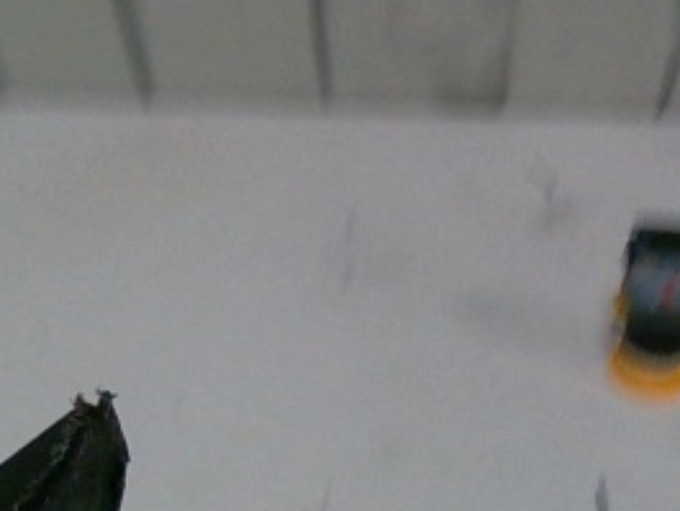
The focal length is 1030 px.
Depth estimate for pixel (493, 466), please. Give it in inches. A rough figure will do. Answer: 17 in
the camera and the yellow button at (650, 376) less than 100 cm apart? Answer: Yes
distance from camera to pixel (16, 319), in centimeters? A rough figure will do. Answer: 52 cm
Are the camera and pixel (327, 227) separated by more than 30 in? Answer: No
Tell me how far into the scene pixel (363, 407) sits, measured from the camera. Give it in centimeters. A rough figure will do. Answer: 46 cm
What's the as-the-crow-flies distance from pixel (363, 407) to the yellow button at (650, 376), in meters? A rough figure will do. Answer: 0.13 m
